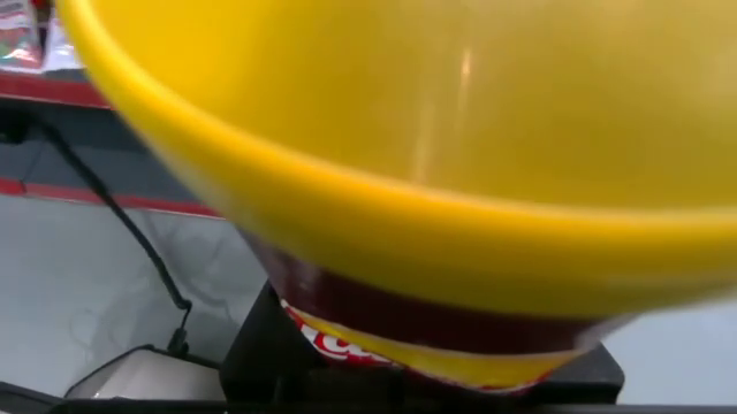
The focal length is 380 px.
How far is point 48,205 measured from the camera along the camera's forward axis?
1.08 metres

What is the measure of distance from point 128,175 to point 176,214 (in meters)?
0.16

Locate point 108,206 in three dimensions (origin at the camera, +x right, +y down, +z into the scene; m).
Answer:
(-0.701, -0.008, 1.032)

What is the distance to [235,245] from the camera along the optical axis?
1.05 meters

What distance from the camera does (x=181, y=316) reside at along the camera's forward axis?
1.00 m

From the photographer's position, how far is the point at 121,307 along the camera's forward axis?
1007mm

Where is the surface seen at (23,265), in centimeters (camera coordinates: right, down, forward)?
(-93.8, 15.2, 104.1)

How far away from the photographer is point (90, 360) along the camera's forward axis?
97.2 centimetres

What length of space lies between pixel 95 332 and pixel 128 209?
0.33 m

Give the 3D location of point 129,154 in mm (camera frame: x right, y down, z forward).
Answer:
(-641, -148, 1026)

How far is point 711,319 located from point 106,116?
1.73 m

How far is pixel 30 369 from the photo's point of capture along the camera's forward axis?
3.186ft

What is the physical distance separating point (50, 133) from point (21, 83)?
50.1 centimetres

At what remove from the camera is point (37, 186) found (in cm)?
101.1

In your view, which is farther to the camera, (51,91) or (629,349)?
(629,349)

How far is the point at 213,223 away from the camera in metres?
1.07

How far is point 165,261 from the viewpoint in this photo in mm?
1041

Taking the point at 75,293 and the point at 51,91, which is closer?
the point at 51,91

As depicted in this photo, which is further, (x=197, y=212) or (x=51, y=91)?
(x=197, y=212)

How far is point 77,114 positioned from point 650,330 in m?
1.66

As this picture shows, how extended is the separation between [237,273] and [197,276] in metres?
0.11
